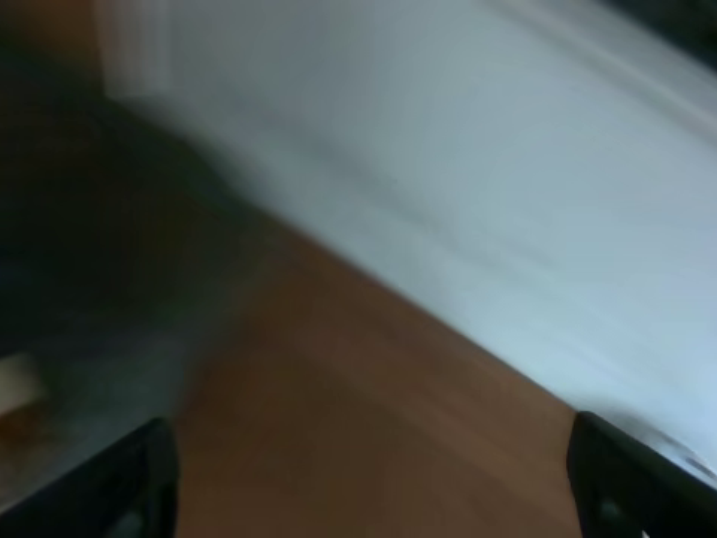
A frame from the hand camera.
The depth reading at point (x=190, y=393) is 502mm.
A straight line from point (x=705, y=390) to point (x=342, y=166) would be 484mm long.
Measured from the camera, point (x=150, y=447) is 85mm away.
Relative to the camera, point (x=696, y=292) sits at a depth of 457mm.
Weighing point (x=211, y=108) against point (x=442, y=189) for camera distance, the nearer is point (x=442, y=189).
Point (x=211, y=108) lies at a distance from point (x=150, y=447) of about 592mm.
